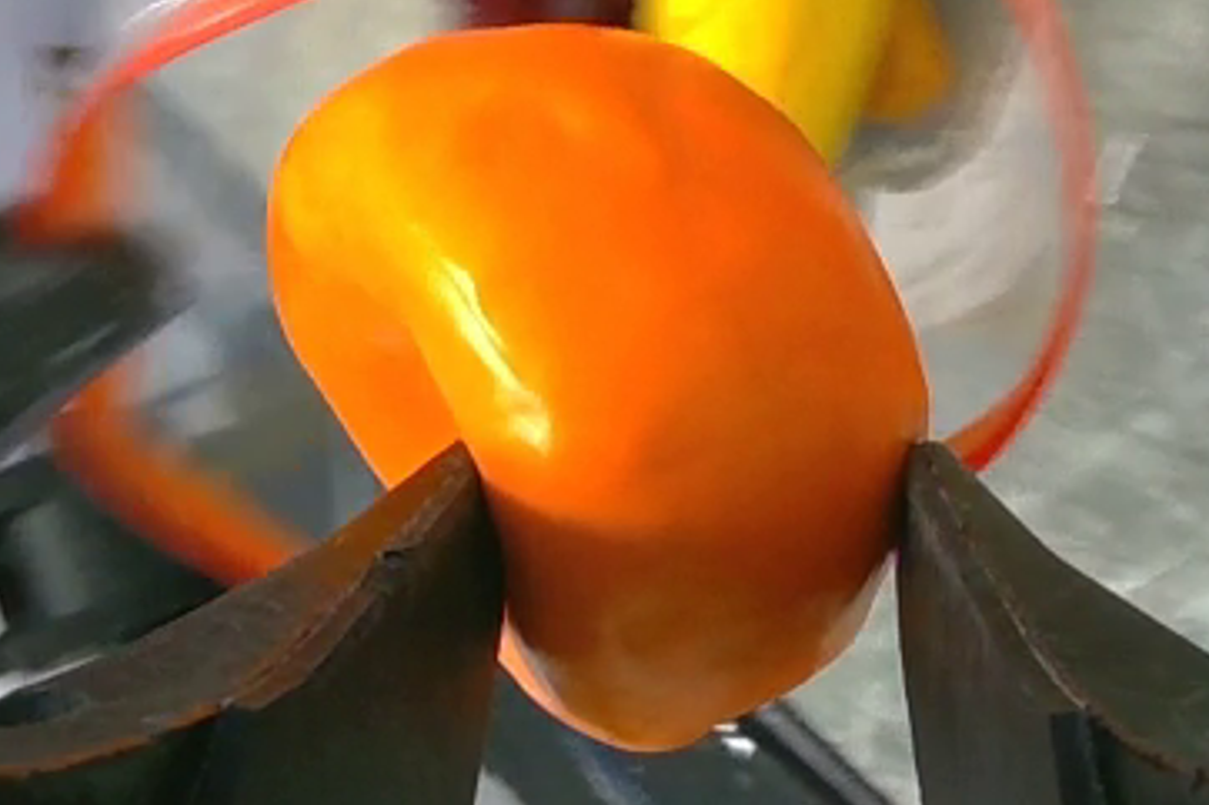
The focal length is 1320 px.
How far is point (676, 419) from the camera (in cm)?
11.7
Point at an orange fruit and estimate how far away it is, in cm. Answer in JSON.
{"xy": [562, 252], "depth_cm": 11.9}
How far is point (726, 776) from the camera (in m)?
0.44
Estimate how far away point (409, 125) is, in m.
0.13
